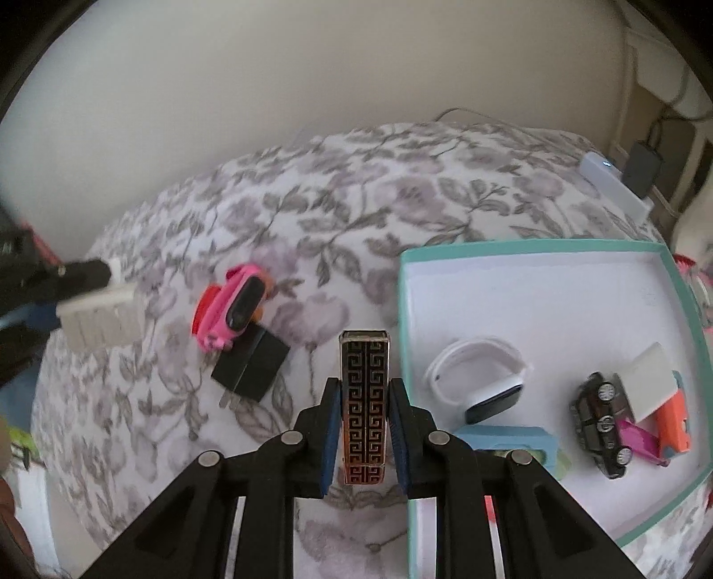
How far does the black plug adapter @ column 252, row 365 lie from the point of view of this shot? The camera is 6.8 inches from the black plug adapter @ column 252, row 365.
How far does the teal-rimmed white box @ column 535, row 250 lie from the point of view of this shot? The camera is 6.9 inches from the teal-rimmed white box @ column 535, row 250.
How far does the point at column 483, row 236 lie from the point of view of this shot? The camera is 8.6 inches from the point at column 483, row 236.
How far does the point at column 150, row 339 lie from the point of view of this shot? The camera is 9.7 inches from the point at column 150, row 339.
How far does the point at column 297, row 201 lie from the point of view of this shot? The camera is 11.3 inches from the point at column 297, row 201.
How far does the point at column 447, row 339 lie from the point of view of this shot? The camera is 7.0 inches from the point at column 447, row 339.
